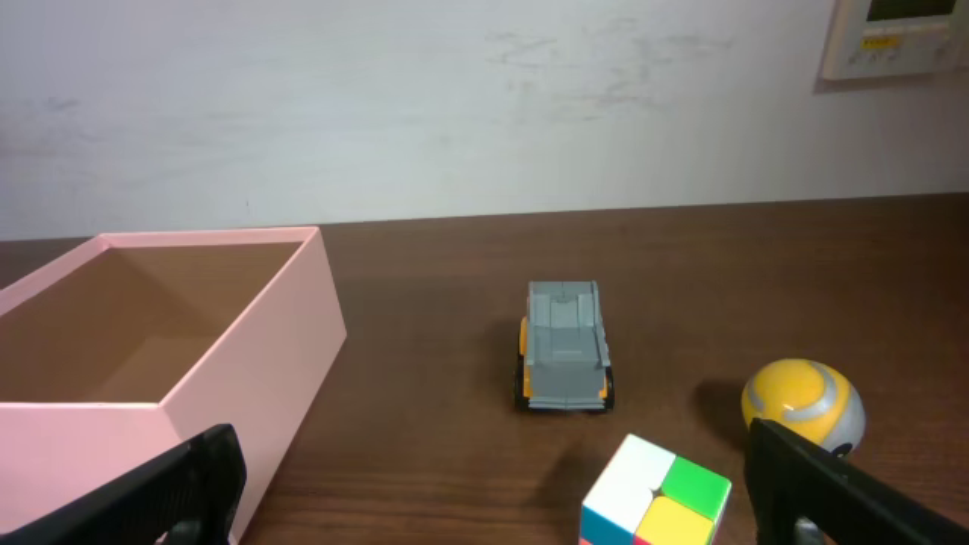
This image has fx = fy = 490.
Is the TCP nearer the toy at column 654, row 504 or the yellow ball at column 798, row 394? the toy
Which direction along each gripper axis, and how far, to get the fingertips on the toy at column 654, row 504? right 7.6 cm / down 11.0 cm / forward 8.0 cm
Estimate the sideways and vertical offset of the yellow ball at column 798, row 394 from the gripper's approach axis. right 17.0 cm / down 9.8 cm
